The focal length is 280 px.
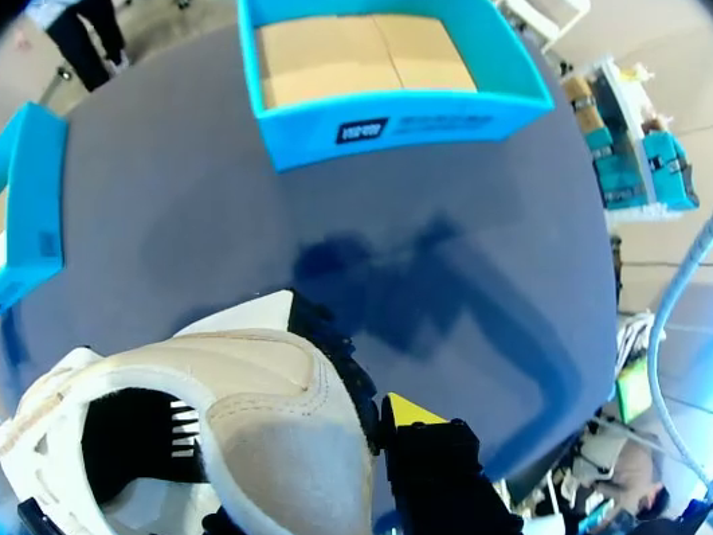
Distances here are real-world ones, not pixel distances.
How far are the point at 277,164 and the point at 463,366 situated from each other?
0.39 m

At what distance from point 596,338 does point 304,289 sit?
62.7 centimetres

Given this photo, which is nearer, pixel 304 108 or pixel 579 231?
pixel 304 108

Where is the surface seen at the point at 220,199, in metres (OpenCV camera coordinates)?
(-0.177, -0.092, 0.334)

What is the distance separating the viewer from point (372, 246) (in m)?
0.37

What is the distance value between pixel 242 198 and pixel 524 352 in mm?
500

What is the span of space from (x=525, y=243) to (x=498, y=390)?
0.25 metres

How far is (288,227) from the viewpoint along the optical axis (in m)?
0.35

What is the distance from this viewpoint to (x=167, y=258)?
0.32m

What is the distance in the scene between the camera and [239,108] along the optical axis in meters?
0.34

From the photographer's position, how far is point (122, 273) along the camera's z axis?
12.02 inches

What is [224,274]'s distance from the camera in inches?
13.15

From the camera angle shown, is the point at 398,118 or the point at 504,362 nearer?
the point at 398,118

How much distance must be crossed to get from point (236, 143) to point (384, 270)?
26.9 cm

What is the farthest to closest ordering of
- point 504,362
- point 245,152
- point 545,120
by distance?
point 545,120 > point 504,362 > point 245,152

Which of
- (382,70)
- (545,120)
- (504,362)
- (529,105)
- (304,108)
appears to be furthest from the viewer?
(545,120)

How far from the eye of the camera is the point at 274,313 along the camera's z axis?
0.11 metres

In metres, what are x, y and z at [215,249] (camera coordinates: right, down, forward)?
(-0.181, -0.026, 0.332)

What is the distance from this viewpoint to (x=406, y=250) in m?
0.37

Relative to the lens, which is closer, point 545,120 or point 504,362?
point 504,362

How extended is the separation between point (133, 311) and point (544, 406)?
73.4 centimetres

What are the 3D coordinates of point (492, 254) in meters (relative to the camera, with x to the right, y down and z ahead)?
(0.207, -0.023, 0.398)

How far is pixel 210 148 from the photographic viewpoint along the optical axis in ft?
1.08
